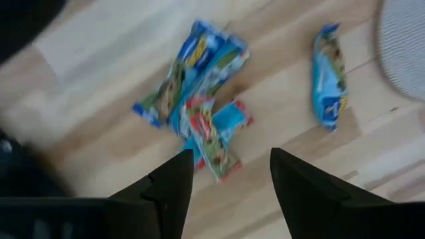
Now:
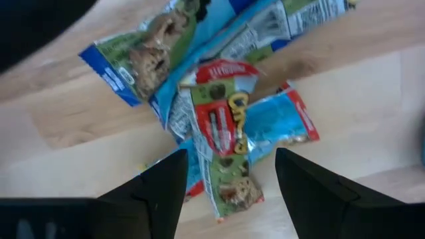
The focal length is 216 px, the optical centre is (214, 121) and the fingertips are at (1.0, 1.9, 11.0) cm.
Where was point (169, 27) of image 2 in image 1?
[170, 87]
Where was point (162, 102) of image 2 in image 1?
[174, 121]
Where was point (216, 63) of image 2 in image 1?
[194, 98]
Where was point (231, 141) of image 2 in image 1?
[209, 131]
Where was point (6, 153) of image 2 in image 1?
[94, 169]
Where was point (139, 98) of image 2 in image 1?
[162, 122]
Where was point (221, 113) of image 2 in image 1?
[201, 119]
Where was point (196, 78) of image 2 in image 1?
[186, 106]
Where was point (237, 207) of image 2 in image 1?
[226, 169]
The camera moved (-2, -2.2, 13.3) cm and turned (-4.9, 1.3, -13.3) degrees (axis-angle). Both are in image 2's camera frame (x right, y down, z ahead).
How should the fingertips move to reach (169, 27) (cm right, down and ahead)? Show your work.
Match in image 1: (170, 87)
Lens distortion: small
Corrected for the turn = (170, 87) rotated by (4.9, -1.3, 13.3) degrees = (175, 58)
Shift in y = 58 - 27 = 31 px
Pixels from centre = 58 - 121 = -63 px
Depth = (focal length · move down - pixels from centre · move ahead) / shift = (216 · (-2.2) - (-63) · 13.3) / 31 = (-475.2 - (-837.9)) / 31 = 362.7 / 31 = 11.7 cm
Right of the camera = (x - centre x) · depth / focal length = (169 - 214) · 11.7 / 216 = -2.4 cm
Down from the camera = (y - centre y) · depth / focal length = (27 - 121) · 11.7 / 216 = -5.1 cm
Offset = (right, down, depth) - fingertips = (-2.4, -5.1, 11.7) - (1.0, 1.9, 11.0) = (-3.4, -7.0, 0.7) cm
Would the fingertips close on that exact spot? no
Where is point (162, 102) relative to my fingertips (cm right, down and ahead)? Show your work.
Match in image 1: (174, 121)
Lens distortion: small
Corrected for the turn = (174, 121) rotated by (4.9, -1.3, 13.3) degrees = (172, 93)
Shift in x = 172 - 162 = 10 px
Pixels from centre = 172 - 214 = -42 px
Depth = (focal length · move right - pixels from centre · move ahead) / shift = (216 · (-2) - (-42) · 13.3) / 10 = (-432 - (-558.6)) / 10 = 126.6 / 10 = 12.7 cm
Right of the camera = (x - centre x) · depth / focal length = (162 - 214) · 12.7 / 216 = -3.1 cm
Down from the camera = (y - centre y) · depth / focal length = (102 - 121) · 12.7 / 216 = -1.1 cm
Offset = (right, down, depth) - fingertips = (-3.1, -1.1, 12.7) - (1.0, 1.9, 11.0) = (-4.1, -3.0, 1.7) cm
Would the fingertips close on that exact spot? no
